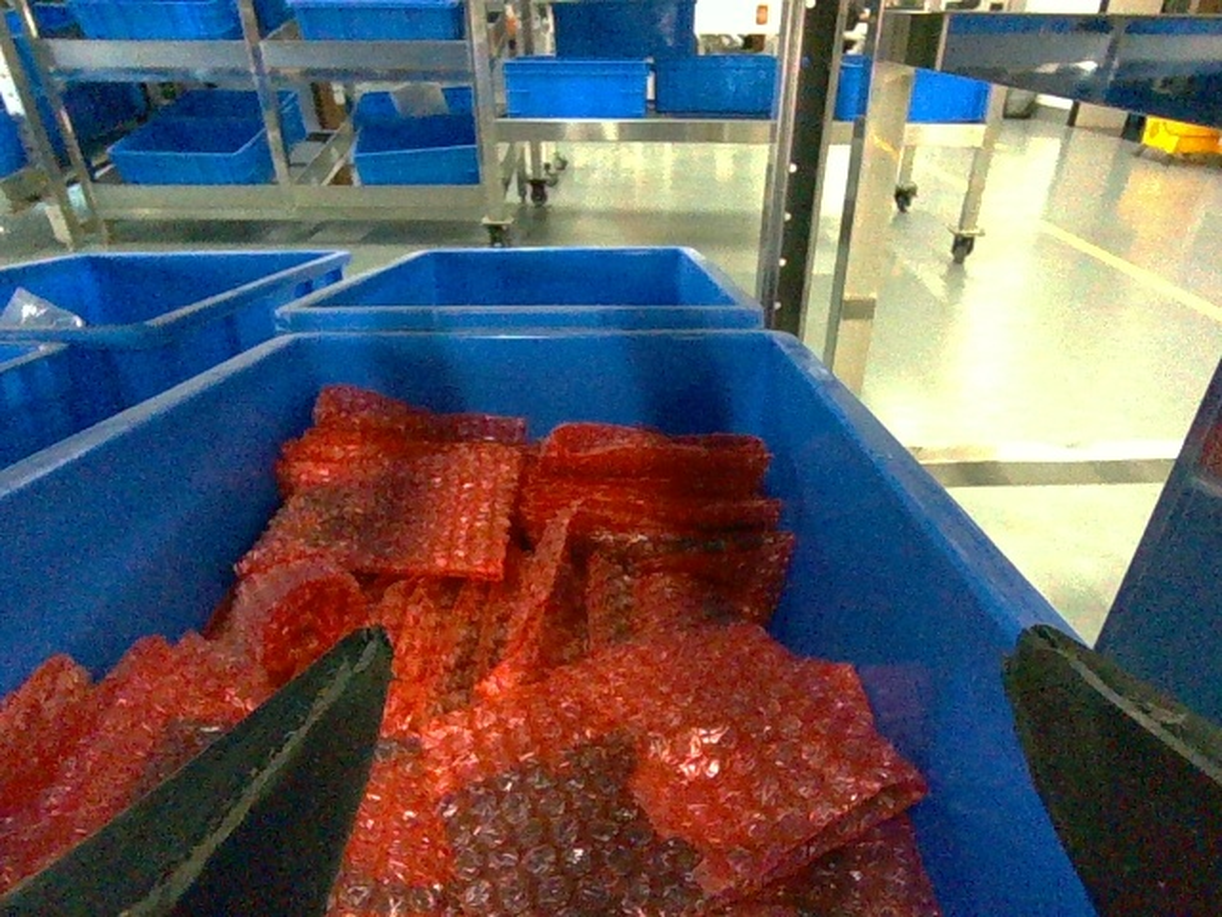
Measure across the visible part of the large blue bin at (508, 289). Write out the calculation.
Actual span ~ 34.9 cm
Edge pixels: (325, 289), (739, 289)
Span in pixels = 739 - 325 = 414 px
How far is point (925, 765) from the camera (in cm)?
24.5
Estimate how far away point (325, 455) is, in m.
0.464
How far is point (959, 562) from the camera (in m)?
0.228
